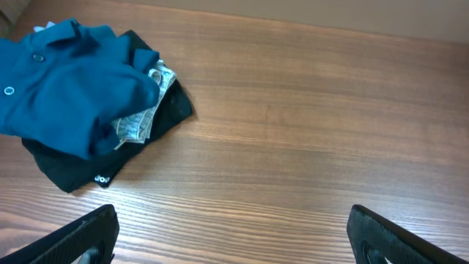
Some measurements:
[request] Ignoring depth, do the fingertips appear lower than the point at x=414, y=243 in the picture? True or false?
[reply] False.
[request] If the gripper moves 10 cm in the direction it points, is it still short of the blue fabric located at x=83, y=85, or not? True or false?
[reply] true
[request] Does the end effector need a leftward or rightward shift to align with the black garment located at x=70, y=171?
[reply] It's left for the black garment located at x=70, y=171.
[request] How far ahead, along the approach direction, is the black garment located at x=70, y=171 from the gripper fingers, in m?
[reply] Around 0.255 m forward.
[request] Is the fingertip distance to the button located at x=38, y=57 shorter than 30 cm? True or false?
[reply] false
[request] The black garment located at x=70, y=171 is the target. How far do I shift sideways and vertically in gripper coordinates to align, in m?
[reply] Move the gripper 0.276 m to the left and 0.161 m down.
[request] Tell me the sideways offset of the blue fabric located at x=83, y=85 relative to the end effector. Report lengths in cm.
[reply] Something like 22.5 cm to the left.
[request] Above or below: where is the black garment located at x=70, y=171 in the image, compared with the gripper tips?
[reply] In the image, the black garment located at x=70, y=171 is above the gripper tips.
